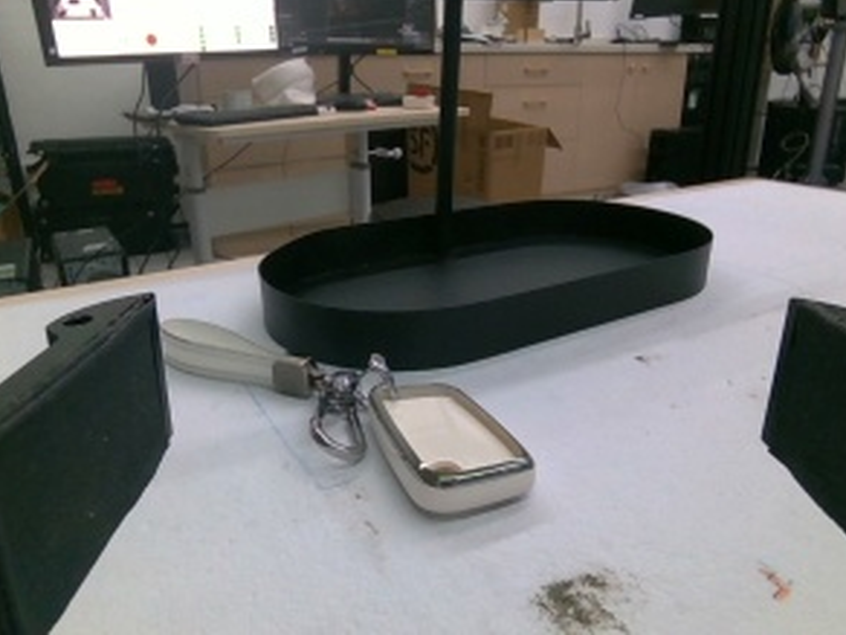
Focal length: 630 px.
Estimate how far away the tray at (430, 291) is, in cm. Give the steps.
Actual size: about 25.6 cm
Edges: (263, 315), (708, 252)
Size in pixels = sqrt((708 - 263)^2 + (315 - 252)^2) = 449 px
Depth = focal length * actual size / size in pixels = 630 * 25.6 / 449 = 35.9 cm
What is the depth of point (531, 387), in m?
0.28
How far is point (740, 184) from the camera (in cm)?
71.4
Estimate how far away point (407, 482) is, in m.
0.20
